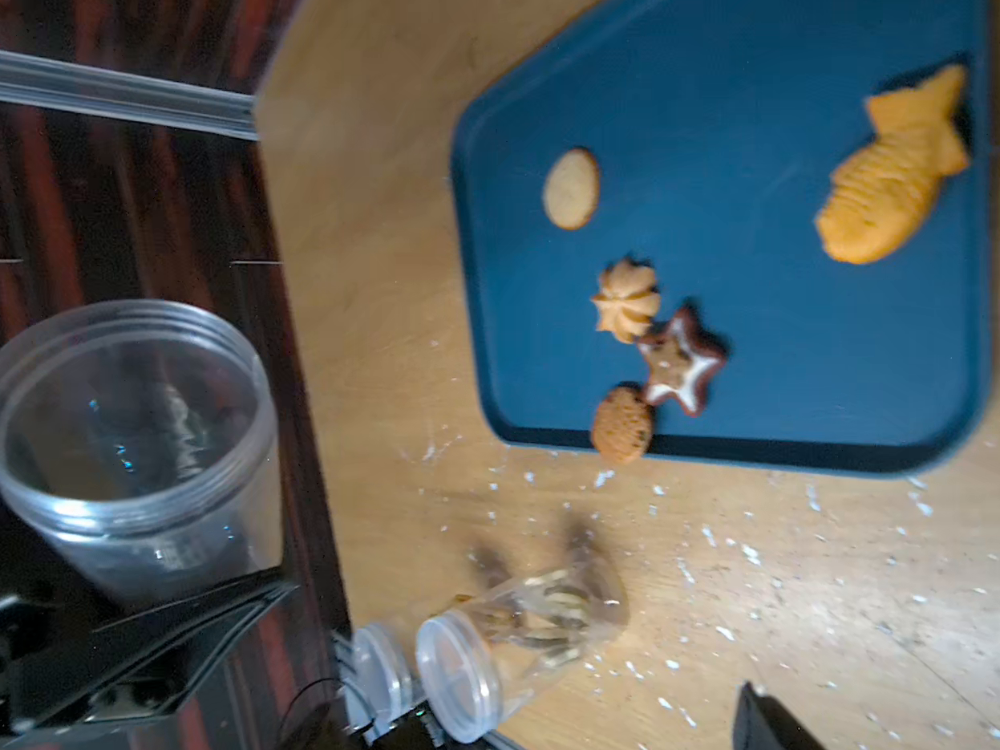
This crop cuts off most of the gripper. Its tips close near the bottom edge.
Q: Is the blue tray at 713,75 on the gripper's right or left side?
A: right
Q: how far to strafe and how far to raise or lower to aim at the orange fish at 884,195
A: 124 mm right and 70 mm up
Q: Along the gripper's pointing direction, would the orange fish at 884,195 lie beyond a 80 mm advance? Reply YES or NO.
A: YES
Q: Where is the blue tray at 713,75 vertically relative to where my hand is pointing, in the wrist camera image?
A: 111 mm up
